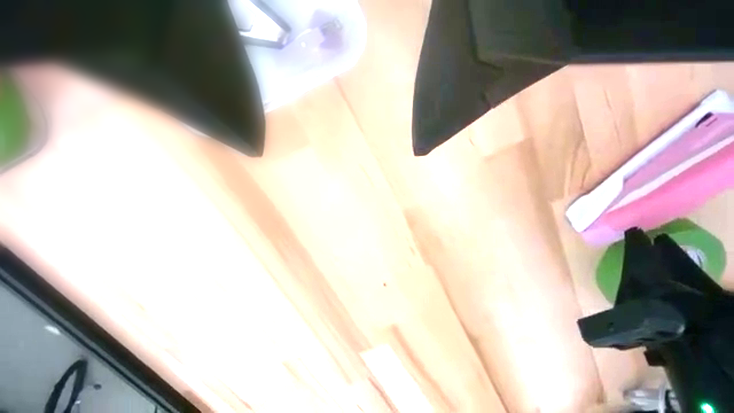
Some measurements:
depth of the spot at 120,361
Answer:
Approx. 45.6 centimeters
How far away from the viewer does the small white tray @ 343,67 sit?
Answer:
Approx. 23.4 centimeters
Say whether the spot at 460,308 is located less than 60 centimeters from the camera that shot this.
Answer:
Yep
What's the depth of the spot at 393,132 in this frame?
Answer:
Approx. 34.0 centimeters
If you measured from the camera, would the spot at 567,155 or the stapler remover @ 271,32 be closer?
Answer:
The stapler remover @ 271,32
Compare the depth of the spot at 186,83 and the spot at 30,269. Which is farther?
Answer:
The spot at 30,269
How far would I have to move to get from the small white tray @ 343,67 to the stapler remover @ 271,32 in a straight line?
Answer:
Approx. 9.1 centimeters
